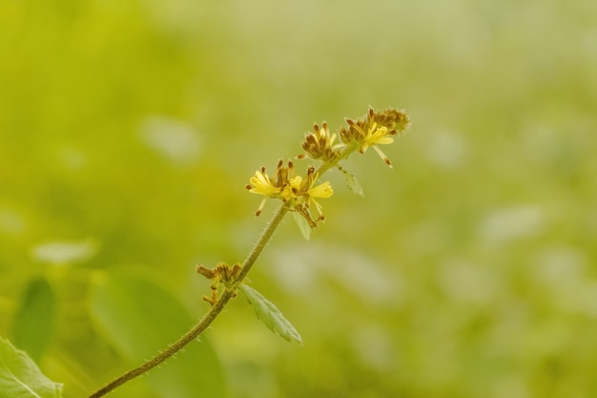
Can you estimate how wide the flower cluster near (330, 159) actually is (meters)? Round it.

0.02

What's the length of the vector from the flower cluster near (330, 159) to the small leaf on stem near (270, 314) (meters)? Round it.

0.05

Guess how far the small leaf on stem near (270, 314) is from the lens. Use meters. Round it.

0.30

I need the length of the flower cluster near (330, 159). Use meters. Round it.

0.05

